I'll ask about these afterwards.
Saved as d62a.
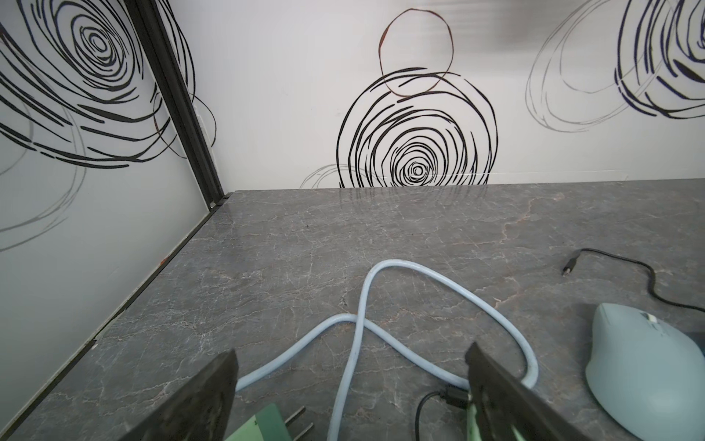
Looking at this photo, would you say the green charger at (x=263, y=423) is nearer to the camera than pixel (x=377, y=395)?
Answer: Yes
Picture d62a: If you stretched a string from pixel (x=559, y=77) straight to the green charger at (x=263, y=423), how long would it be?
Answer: About 0.597 m
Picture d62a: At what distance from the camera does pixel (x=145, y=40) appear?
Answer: About 0.385 m
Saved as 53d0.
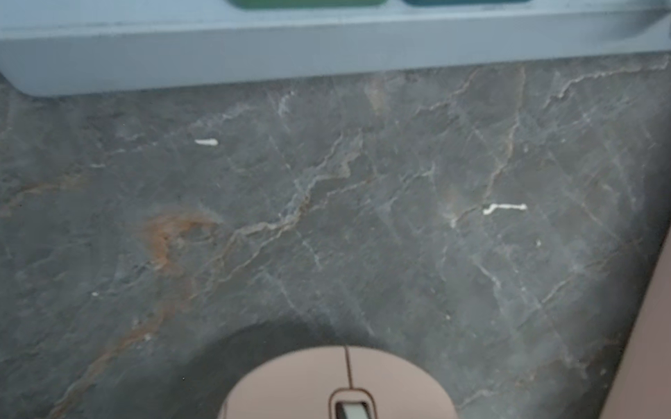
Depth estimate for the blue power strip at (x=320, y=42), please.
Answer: About 0.123 m
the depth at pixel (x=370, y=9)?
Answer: About 0.118 m
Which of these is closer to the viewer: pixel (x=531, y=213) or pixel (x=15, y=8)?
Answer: Pixel (x=15, y=8)
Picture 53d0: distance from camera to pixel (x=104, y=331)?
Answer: About 0.111 m
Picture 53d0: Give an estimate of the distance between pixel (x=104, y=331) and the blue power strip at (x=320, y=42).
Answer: About 0.086 m
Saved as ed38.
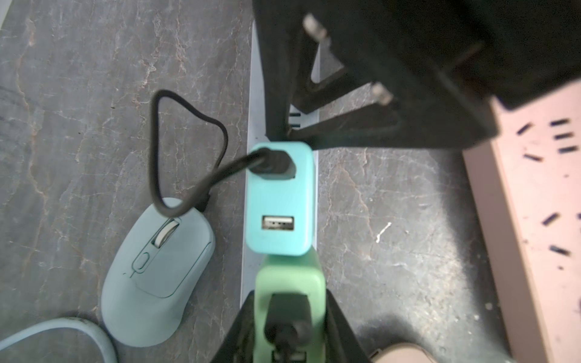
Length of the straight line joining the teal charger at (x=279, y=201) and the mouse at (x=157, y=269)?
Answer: About 0.108 m
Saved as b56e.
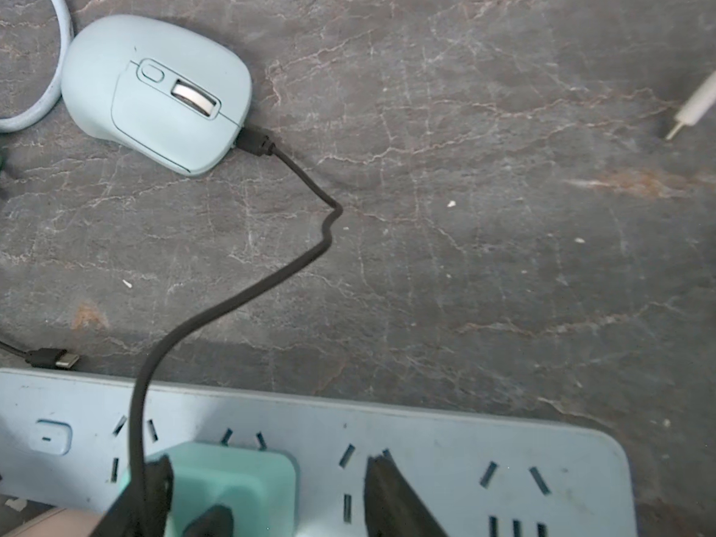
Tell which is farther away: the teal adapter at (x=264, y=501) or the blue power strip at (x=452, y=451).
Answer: The blue power strip
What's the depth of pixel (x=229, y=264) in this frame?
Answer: About 0.179 m
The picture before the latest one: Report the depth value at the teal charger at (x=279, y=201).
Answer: About 0.076 m
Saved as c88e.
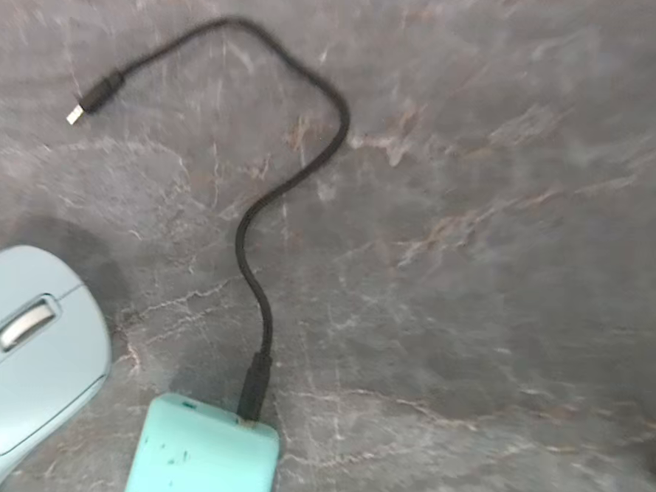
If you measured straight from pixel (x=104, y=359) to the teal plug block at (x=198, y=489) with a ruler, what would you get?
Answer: About 0.047 m
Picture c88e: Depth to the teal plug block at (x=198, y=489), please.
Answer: About 0.137 m
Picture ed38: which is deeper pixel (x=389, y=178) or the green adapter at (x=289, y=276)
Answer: Pixel (x=389, y=178)
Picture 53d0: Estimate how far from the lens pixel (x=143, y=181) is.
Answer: About 0.123 m
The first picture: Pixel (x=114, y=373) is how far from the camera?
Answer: About 0.221 m
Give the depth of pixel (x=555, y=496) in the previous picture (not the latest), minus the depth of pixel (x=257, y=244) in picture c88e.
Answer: -0.037 m
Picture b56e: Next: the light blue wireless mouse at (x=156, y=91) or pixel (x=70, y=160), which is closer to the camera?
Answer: The light blue wireless mouse at (x=156, y=91)
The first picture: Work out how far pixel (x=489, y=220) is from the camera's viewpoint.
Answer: About 0.379 m
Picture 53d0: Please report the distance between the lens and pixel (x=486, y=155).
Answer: About 0.151 m
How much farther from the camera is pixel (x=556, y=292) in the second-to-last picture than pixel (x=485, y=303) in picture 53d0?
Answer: 0.037 m
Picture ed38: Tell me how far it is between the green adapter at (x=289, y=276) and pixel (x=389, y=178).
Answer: About 0.101 m
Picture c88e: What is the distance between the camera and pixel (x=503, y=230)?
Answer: About 0.182 m
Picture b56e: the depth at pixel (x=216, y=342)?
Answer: About 0.173 m
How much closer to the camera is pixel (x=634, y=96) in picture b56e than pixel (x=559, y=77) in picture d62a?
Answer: 0.230 m
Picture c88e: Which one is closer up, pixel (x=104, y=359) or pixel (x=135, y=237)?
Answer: Pixel (x=104, y=359)
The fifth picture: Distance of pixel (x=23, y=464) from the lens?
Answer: About 0.155 m
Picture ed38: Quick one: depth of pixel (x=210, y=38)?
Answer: About 0.176 m
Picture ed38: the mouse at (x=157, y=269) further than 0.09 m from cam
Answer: Yes
